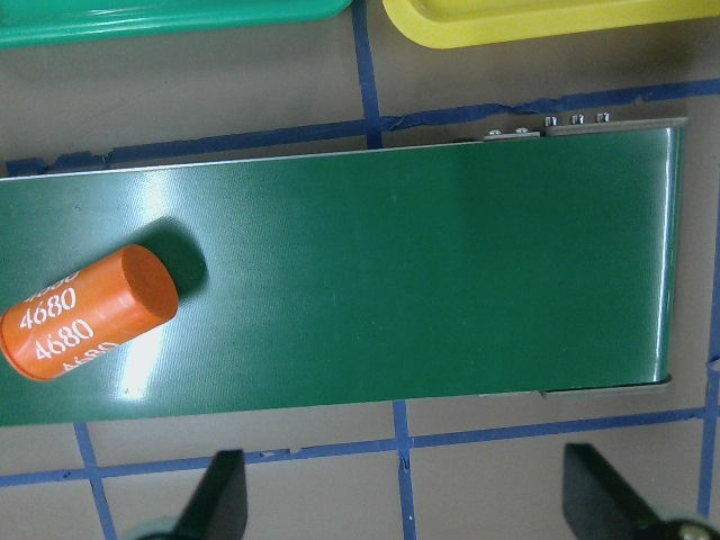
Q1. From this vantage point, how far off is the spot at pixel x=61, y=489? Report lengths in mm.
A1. 416 mm

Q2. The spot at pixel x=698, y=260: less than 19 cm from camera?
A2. no

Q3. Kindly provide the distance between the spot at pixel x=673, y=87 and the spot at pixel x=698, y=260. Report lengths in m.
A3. 0.12 m

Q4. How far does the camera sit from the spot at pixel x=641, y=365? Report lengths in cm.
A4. 31 cm

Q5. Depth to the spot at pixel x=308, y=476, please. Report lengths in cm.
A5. 41 cm

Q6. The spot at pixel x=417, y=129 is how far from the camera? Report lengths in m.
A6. 0.34 m

